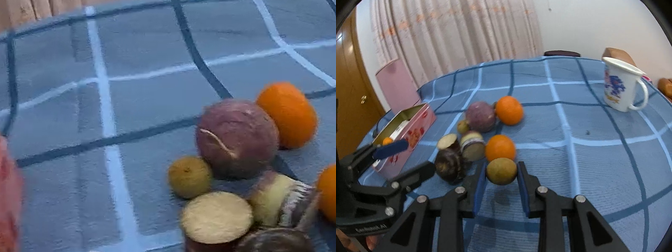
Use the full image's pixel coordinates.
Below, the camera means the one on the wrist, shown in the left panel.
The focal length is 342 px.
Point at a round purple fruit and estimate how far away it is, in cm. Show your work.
Pixel: (237, 138)
Opposite edges: (194, 139), (279, 139)
Span in pixels = 279 - 194 = 85 px
True span: about 4.9 cm
Distance = focal length * true span / span in pixels = 342 * 4.9 / 85 = 19.7 cm
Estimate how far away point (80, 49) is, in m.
0.347
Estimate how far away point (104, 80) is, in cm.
32.3
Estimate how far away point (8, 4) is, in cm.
107.0
